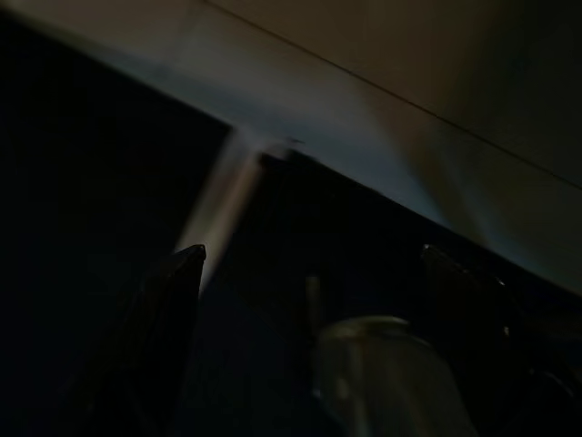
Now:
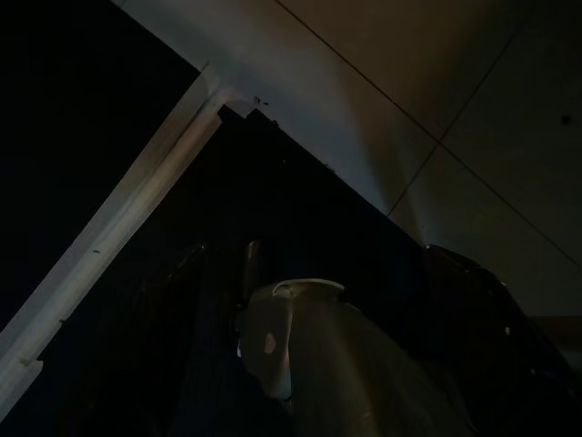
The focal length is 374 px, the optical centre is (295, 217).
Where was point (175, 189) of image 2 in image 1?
[232, 241]
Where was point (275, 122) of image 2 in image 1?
[314, 158]
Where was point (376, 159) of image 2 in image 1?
[420, 172]
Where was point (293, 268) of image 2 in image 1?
[357, 295]
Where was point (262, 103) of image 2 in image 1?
[298, 142]
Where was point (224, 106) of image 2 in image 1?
[263, 154]
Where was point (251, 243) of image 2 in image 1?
[311, 280]
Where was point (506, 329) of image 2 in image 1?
on the gripper
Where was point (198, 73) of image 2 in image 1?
[230, 127]
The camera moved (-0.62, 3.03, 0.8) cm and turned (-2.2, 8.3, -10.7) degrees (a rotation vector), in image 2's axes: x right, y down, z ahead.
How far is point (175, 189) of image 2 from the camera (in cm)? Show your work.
Same point in image 1: (232, 241)
Lens distortion: small
With the camera's turn undone = (232, 241) rotated by (2.2, -8.3, 10.7) degrees = (173, 210)
Shift in y = 210 - 189 = 21 px
Pixels from centre = 210 - 217 = -7 px
Depth = (focal length * move down - pixels from centre * move ahead) / shift = (374 * 3.03 - (-7) * 0.8) / 21 = (1133.22 - (-5.6)) / 21 = 1138.82 / 21 = 54.2 cm
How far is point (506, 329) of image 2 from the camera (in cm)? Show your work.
Same point in image 1: it moves with the camera, so can't triangulate
Depth: about 7.4 cm
